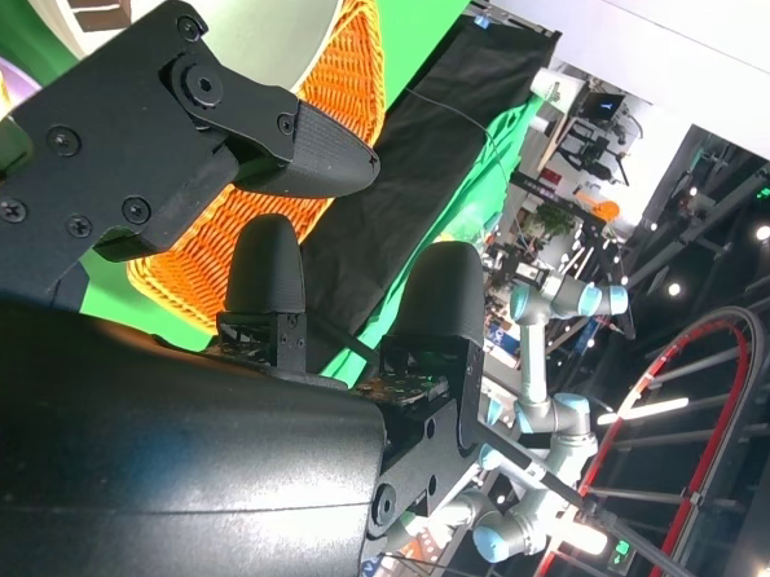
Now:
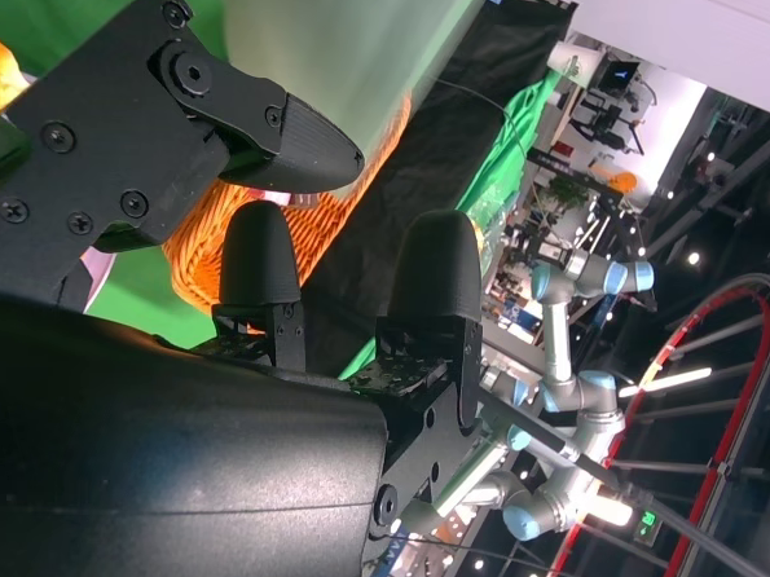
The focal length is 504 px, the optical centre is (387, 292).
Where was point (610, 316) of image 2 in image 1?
[591, 343]
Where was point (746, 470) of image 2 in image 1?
[718, 501]
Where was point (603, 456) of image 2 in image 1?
[576, 479]
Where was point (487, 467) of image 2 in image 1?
[461, 486]
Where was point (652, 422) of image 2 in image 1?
[629, 450]
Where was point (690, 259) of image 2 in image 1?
[670, 290]
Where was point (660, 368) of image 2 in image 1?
[639, 396]
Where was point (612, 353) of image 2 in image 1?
[592, 380]
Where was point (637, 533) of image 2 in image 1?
[611, 562]
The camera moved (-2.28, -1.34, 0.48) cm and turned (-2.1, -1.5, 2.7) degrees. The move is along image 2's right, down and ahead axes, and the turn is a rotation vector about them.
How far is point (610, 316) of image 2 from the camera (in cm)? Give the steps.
Match in image 1: (591, 343)
Lens distortion: small
With the camera's turn undone = (591, 343) rotated by (2.1, 1.5, -2.7) degrees = (608, 315)
Parallax in x = 608 - 610 = -2 px, too small to triangulate
Depth by eye ≈ 530.2 cm
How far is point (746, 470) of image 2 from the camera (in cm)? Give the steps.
Match in image 1: (718, 501)
Lens distortion: small
With the camera's turn undone = (718, 501) rotated by (2.1, 1.5, -2.7) degrees = (742, 467)
Parallax in x = 742 - 746 = -4 px, too small to triangulate
Depth by eye ≈ 336.8 cm
